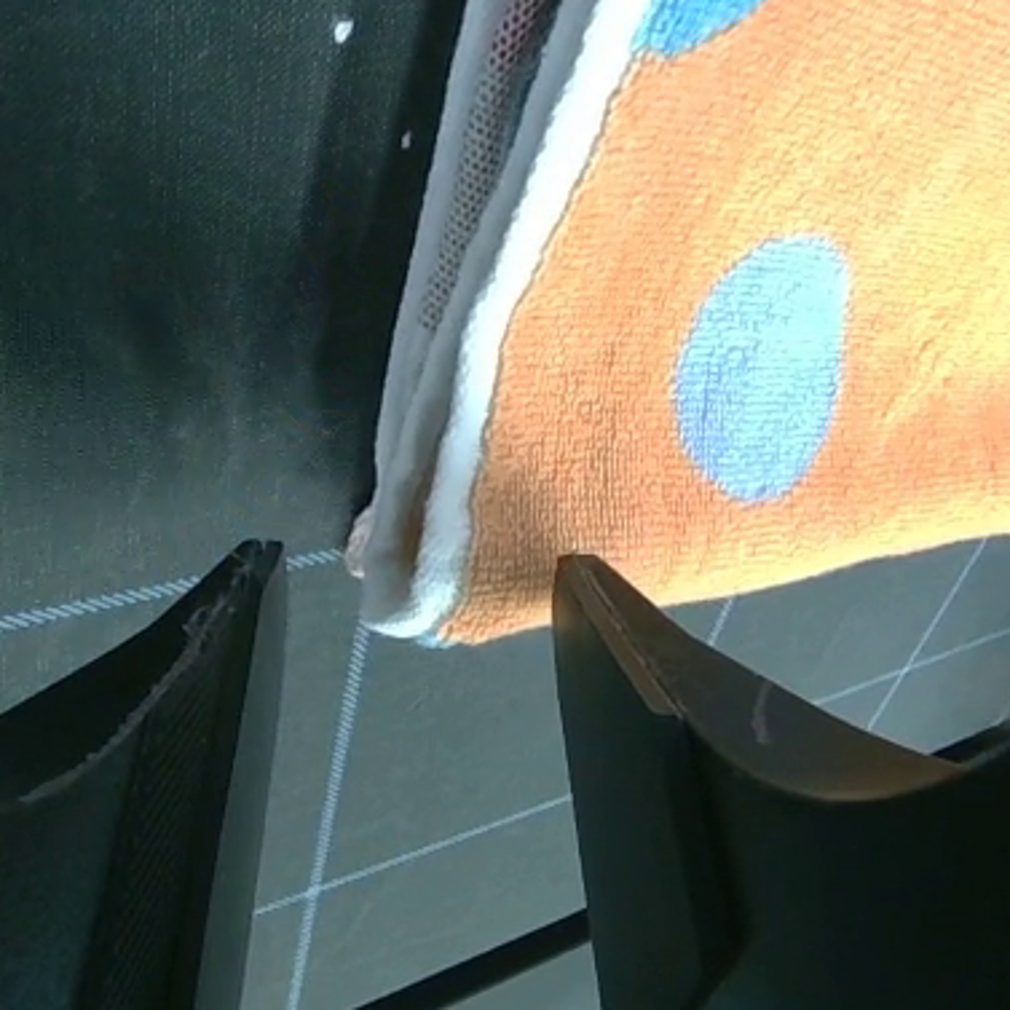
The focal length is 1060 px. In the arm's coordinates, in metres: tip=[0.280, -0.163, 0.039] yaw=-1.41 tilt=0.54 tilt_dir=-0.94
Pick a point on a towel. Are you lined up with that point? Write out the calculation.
Towel: pixel (858, 215)
Spot straight below the gripper: (418, 571)
Error right in the picture: about 0.082 m
Error up in the picture: about 0.034 m
Picture right, in the arm's axes = (cos(yaw), sin(yaw)) = (cos(-1.41), sin(-1.41)) = (0.160, -0.987)
Picture up, in the arm's axes = (-sin(yaw), cos(yaw)) = (0.987, 0.160)
Move = error right * picture right + error up * picture up = 0.082 * (0.160, -0.987) + 0.034 * (0.987, 0.160) = (0.047, -0.075) m
Goal = tip + move = (0.280, -0.163) + (0.047, -0.075) = (0.327, -0.238) m
Length of the move = sqrt(0.047^2 + (-0.075)^2) = 0.089 m
Lined up (within 0.02 m)? 0.089 >= 0.02, so no
